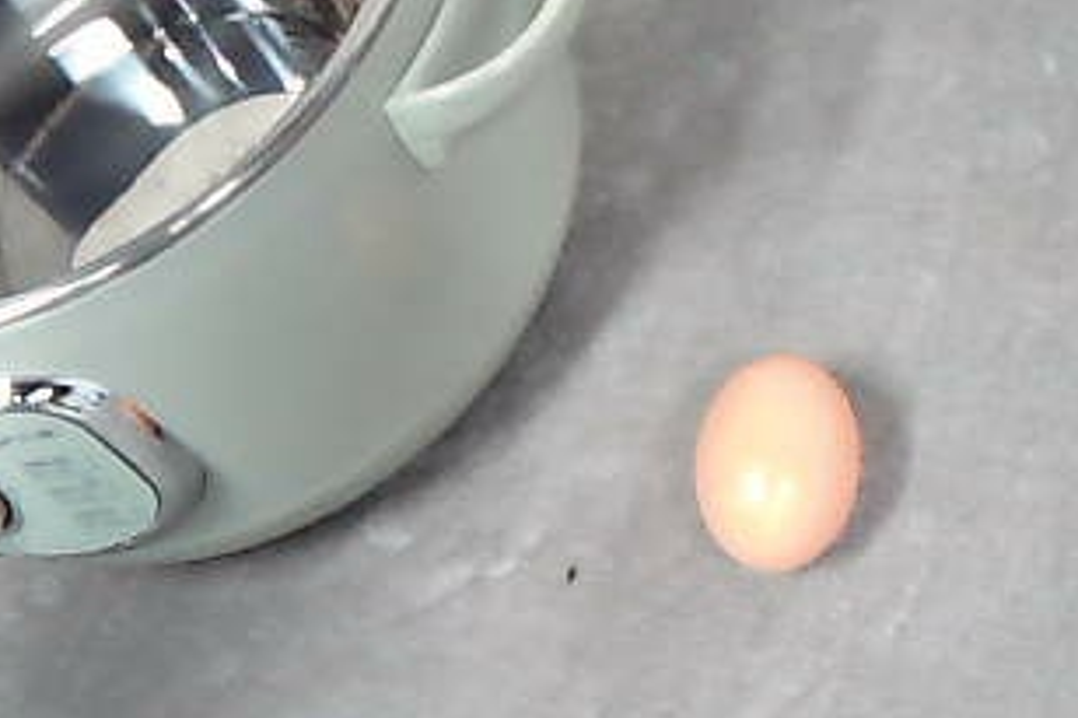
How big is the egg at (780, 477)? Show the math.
Actual size: about 5.5 cm
Opposite edges: (780, 355), (780, 569)
Size in pixels = 569 - 355 = 214 px
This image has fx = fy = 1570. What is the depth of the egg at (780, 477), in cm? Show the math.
Distance from the camera = focal length * actual size / size in pixels = 1570 * 5.5 / 214 = 40.4 cm
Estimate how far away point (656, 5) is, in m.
0.516
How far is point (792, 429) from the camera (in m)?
0.394
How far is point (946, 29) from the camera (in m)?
0.478
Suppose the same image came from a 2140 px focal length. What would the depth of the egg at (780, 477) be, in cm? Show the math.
Distance from the camera = focal length * actual size / size in pixels = 2140 * 5.5 / 214 = 55.0 cm
